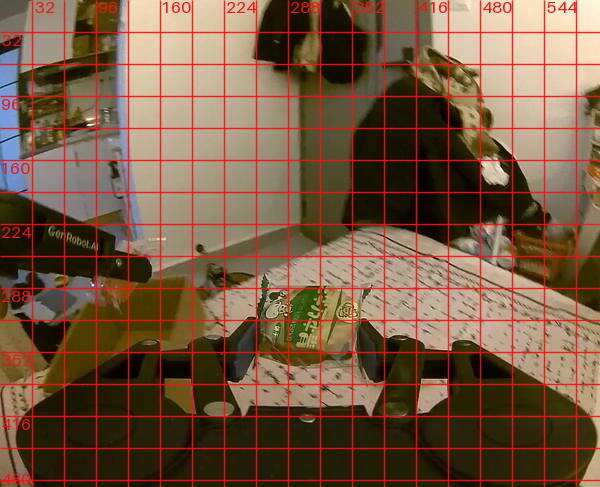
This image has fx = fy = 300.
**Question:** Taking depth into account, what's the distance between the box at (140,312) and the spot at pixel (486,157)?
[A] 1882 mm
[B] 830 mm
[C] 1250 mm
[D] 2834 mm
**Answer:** [B] 830 mm

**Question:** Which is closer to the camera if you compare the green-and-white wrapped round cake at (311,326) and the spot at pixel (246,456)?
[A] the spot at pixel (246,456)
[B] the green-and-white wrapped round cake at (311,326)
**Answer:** [A] the spot at pixel (246,456)

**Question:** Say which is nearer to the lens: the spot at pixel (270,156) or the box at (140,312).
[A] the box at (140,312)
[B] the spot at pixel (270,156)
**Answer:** [A] the box at (140,312)

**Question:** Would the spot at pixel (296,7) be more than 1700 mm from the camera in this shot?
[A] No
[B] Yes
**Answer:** [A] No

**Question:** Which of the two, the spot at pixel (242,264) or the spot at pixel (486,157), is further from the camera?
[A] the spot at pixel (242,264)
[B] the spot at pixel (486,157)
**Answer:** [A] the spot at pixel (242,264)

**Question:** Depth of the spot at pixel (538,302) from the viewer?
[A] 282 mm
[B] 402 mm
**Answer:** [B] 402 mm

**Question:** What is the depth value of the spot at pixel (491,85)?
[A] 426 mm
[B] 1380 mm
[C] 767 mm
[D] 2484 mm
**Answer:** [C] 767 mm

